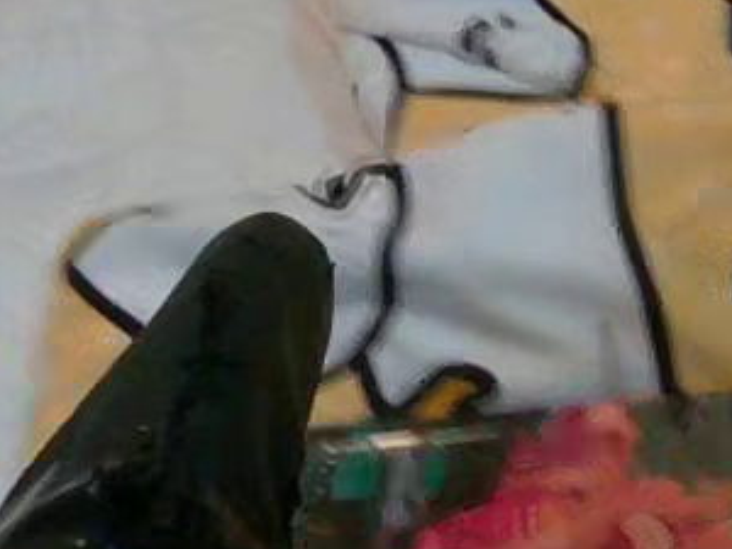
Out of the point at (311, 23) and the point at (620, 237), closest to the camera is the point at (620, 237).
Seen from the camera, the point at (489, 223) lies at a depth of 30 cm.
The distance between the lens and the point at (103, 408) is 7 cm.
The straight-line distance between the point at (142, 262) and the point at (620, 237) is 16 cm.
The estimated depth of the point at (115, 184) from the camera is 42 cm.
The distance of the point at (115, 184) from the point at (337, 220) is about 13 cm.
